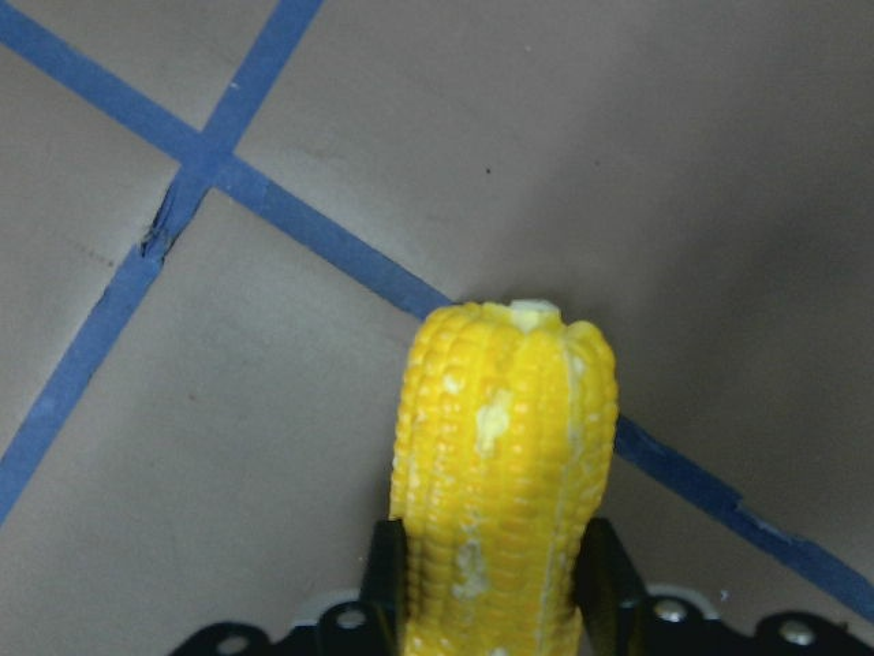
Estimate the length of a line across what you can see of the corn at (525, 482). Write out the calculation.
Real size ≈ 4.6 cm
Edges: (394, 471), (602, 489)
Size in pixels = sqrt((602 - 394)^2 + (489 - 471)^2) = 209 px
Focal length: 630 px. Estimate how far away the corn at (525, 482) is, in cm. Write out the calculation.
Depth = focal length * real size / size in pixels = 630 * 4.6 / 209 = 13.9 cm
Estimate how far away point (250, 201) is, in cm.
17.2
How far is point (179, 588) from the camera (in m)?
0.183
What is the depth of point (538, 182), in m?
0.170
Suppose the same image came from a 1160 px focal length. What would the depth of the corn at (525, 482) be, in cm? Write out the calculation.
Depth = focal length * real size / size in pixels = 1160 * 4.6 / 209 = 25.5 cm
